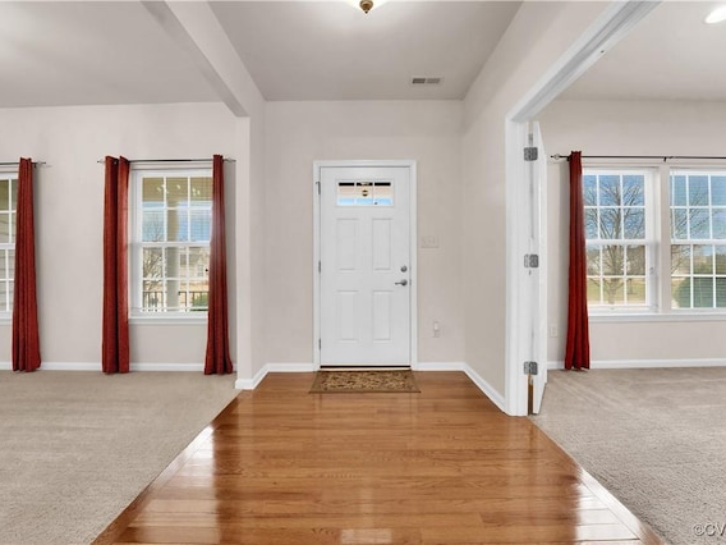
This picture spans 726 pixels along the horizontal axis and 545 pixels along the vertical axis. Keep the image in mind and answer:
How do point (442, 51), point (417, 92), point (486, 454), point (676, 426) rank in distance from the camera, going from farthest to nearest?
1. point (417, 92)
2. point (442, 51)
3. point (676, 426)
4. point (486, 454)

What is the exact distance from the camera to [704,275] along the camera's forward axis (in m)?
4.12

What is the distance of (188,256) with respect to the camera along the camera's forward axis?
4043mm

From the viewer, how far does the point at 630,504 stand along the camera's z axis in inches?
65.0

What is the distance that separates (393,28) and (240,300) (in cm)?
242

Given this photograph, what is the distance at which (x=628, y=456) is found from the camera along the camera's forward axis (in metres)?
2.09

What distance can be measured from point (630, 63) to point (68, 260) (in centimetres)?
566

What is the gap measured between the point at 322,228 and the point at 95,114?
2676 mm

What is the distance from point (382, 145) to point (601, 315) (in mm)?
2870

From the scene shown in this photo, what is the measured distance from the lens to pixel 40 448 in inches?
88.0

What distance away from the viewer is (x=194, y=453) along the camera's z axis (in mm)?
2125

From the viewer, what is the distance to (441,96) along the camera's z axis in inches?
145

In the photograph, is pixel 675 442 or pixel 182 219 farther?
pixel 182 219

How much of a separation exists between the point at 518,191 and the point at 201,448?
259cm

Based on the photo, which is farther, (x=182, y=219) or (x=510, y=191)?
(x=182, y=219)

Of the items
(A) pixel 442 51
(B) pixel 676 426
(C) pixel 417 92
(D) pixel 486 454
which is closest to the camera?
(D) pixel 486 454

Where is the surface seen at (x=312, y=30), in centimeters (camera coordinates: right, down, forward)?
(-36, -171, 266)

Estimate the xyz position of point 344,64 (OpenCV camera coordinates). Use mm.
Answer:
(-153, -1716, 3117)

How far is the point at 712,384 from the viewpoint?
10.9ft

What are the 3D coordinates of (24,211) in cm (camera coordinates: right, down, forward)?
(-345, -62, 385)

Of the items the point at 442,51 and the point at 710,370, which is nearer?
the point at 442,51

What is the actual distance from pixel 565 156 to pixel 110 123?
4739 mm

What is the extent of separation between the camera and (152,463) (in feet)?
6.72
